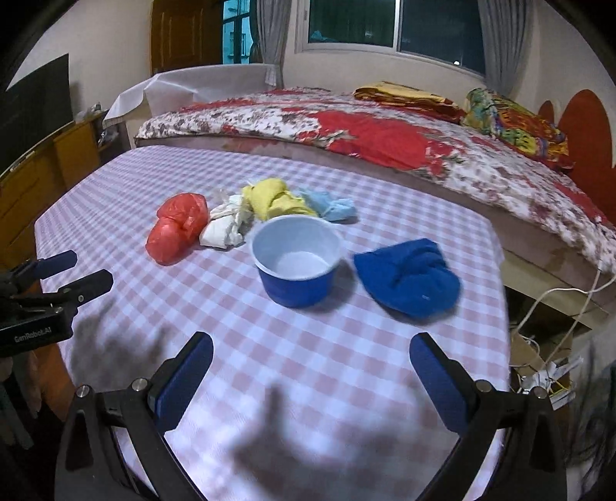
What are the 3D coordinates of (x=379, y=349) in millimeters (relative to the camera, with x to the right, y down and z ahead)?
(58, 70, 185)

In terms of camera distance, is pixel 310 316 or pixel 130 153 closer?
pixel 310 316

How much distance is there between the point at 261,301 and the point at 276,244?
0.195 feet

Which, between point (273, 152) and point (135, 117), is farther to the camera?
point (135, 117)

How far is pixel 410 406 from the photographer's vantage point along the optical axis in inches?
5.75

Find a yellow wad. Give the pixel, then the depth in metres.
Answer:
(273, 202), 0.274 metres

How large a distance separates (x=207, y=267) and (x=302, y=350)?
147 mm

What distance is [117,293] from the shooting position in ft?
0.719

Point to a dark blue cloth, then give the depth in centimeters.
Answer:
(408,278), 19.2 centimeters

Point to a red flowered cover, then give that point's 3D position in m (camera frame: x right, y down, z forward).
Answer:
(385, 139), at (0.153, -0.257, 0.417)

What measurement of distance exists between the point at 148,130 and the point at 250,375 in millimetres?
987

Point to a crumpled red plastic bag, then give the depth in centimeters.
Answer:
(177,227), 24.9 centimeters

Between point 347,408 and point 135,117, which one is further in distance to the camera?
point 135,117

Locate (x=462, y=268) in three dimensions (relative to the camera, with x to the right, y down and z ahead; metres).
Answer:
(0.189, 0.003, 0.251)

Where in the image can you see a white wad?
(225, 227)

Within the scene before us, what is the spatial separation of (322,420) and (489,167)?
0.513m

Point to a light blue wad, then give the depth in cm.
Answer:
(331, 204), 29.7 cm

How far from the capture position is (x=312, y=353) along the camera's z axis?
184 millimetres

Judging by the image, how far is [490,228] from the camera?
13.00 inches

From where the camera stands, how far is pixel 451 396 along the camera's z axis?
0.065m

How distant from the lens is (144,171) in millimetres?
484

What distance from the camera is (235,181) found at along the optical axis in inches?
16.12

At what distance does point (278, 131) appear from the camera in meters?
0.480
